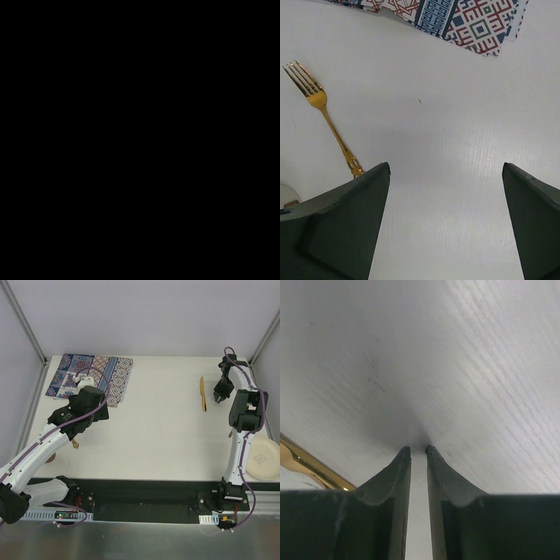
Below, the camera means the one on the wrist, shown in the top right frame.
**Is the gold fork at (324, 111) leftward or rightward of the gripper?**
left

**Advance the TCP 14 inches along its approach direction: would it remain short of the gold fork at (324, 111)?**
no

